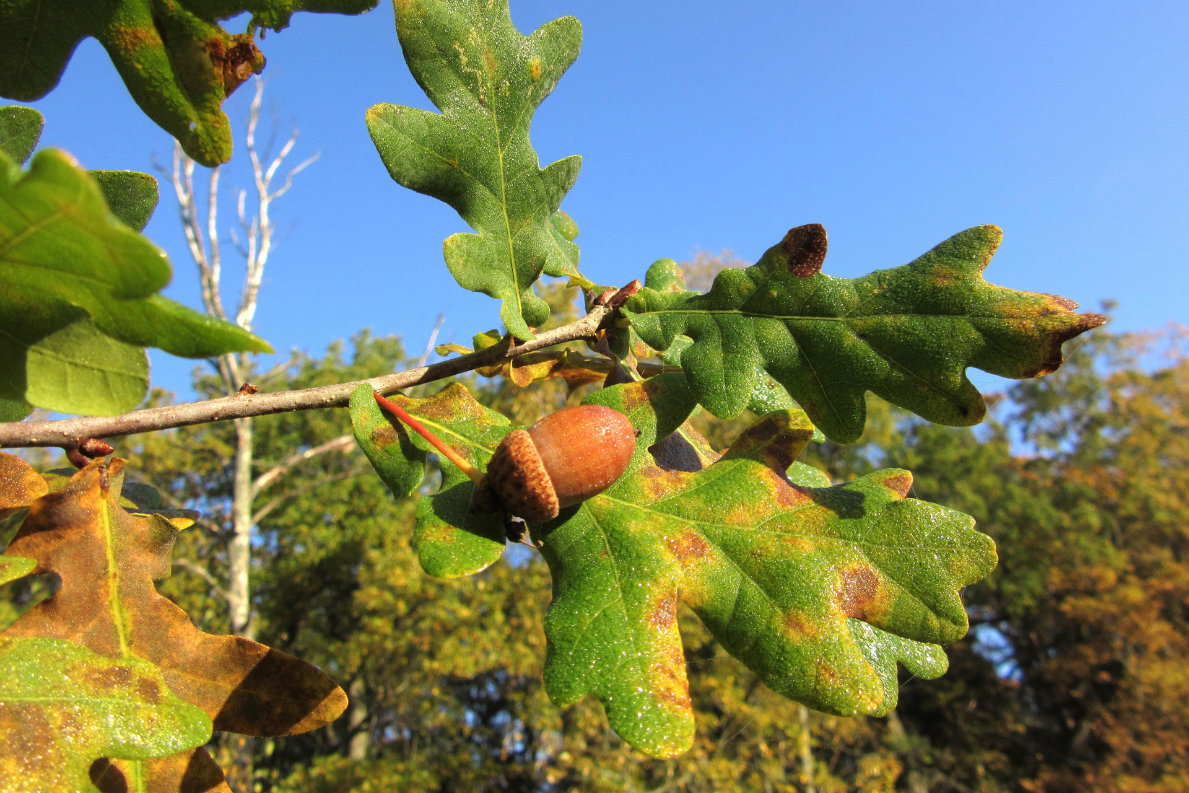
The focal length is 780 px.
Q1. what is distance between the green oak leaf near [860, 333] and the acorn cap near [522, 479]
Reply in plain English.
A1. The green oak leaf near [860, 333] and the acorn cap near [522, 479] are 65 millimeters apart.

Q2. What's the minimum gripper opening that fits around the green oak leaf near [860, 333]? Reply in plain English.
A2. The estimated width of the green oak leaf near [860, 333] is 38 millimeters.

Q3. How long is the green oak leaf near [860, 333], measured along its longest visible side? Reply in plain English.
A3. Based on the photo, the length of the green oak leaf near [860, 333] is estimated at 83 millimeters.

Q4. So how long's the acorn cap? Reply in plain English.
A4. Taking its longest dimension, the acorn cap measures about 15 millimeters.

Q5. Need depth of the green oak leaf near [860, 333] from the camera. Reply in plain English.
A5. The distance from the camera to the green oak leaf near [860, 333] is 139 millimeters.

